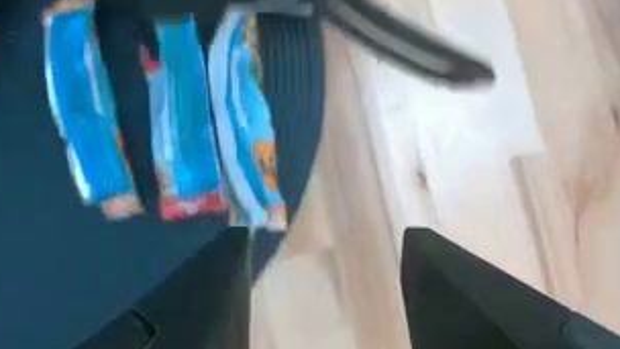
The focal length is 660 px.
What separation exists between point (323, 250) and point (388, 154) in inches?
2.65

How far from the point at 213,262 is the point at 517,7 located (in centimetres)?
35.6

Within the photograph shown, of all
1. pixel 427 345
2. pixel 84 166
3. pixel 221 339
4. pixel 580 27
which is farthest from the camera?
pixel 580 27

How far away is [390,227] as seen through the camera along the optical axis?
38.8cm

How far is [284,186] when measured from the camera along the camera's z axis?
38.6 cm

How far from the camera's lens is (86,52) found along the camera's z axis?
371 mm

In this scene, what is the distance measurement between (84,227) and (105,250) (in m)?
0.018

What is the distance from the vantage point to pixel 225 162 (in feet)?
1.220

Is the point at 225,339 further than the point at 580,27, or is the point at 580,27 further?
the point at 580,27

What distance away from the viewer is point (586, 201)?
0.391 metres

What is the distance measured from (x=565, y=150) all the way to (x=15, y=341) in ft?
1.105

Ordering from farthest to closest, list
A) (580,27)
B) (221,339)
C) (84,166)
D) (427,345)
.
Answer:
(580,27)
(84,166)
(427,345)
(221,339)

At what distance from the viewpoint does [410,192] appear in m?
0.389

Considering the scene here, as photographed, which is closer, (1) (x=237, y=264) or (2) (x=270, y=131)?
(1) (x=237, y=264)

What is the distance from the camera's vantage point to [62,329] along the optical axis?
1.234 ft

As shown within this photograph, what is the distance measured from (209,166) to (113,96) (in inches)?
2.82

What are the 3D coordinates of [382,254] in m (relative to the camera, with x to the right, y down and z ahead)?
(0.040, 0.045, 0.386)

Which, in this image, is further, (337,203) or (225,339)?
(337,203)

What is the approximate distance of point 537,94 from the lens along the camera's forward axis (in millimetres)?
395

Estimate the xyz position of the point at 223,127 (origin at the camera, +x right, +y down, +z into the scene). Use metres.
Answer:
(-0.049, -0.026, 0.369)

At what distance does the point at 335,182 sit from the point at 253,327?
0.311 ft

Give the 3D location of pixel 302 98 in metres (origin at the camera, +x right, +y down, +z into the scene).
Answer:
(-0.005, -0.045, 0.390)

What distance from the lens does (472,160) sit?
0.392m
